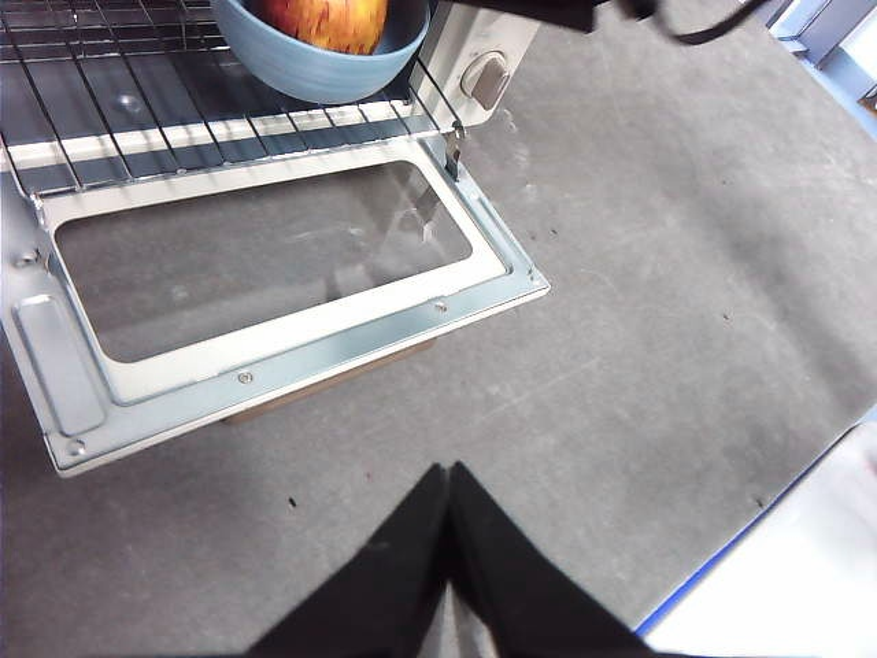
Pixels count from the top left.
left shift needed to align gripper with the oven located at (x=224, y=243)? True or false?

True

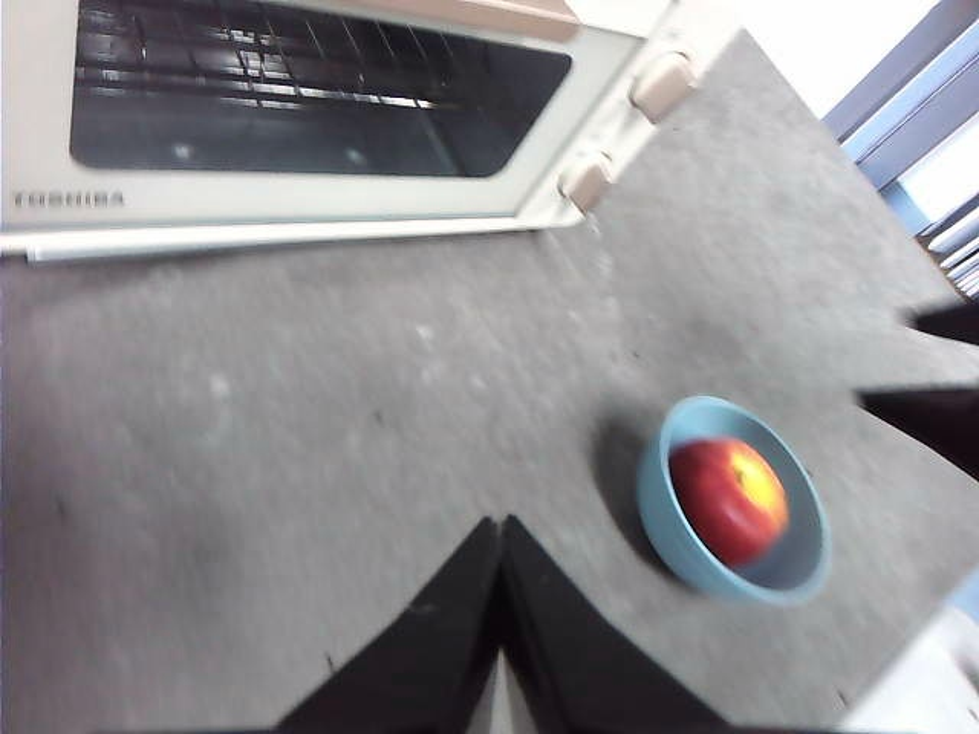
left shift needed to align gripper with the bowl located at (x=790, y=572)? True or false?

False

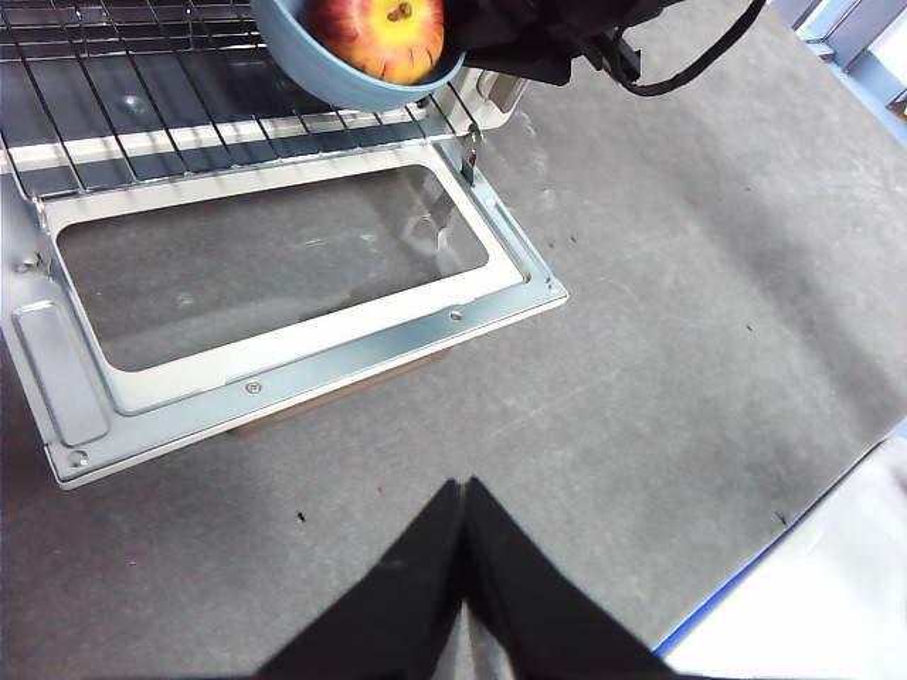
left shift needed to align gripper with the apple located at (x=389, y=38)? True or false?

True

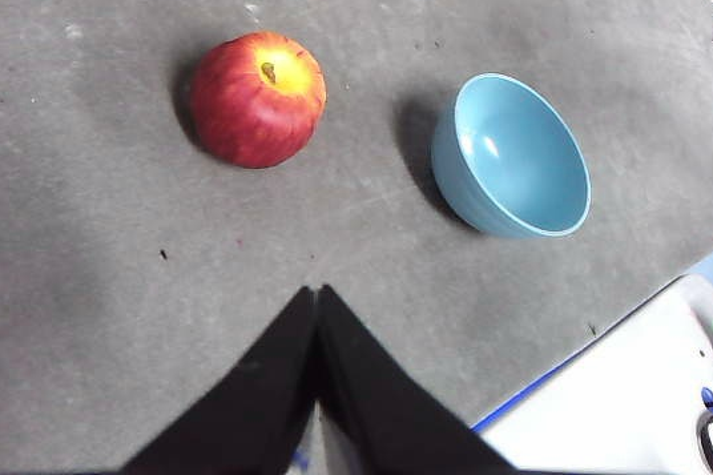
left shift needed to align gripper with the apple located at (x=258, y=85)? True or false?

True

